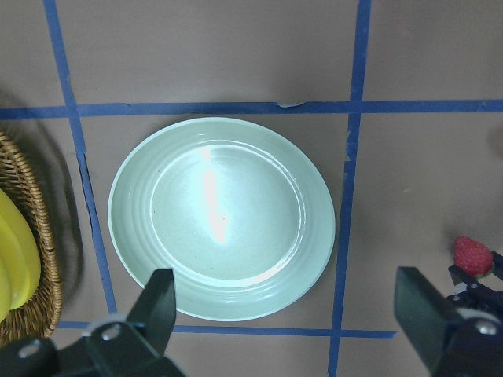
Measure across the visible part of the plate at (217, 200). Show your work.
True span: about 19.5 cm
Edge pixels: (127, 157), (317, 279)
Span in pixels = sqrt((317 - 127)^2 + (279 - 157)^2) = 226 px
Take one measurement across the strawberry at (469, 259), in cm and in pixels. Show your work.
True span: about 2.6 cm
Edge pixels: (463, 269), (481, 243)
Span in pixels = sqrt((481 - 463)^2 + (269 - 243)^2) = 32 px
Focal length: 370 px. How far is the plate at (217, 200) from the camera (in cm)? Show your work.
Distance from the camera = focal length * true span / span in pixels = 370 * 19.5 / 226 = 31.9 cm
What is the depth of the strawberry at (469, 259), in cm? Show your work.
Distance from the camera = focal length * true span / span in pixels = 370 * 2.6 / 32 = 30.1 cm
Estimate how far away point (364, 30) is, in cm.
27.5
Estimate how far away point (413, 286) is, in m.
0.13
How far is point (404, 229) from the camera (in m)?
0.34
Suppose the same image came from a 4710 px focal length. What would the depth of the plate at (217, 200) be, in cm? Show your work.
Distance from the camera = focal length * true span / span in pixels = 4710 * 19.5 / 226 = 406.4 cm
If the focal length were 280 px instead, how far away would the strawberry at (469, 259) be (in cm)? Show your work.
Distance from the camera = focal length * true span / span in pixels = 280 * 2.6 / 32 = 22.8 cm
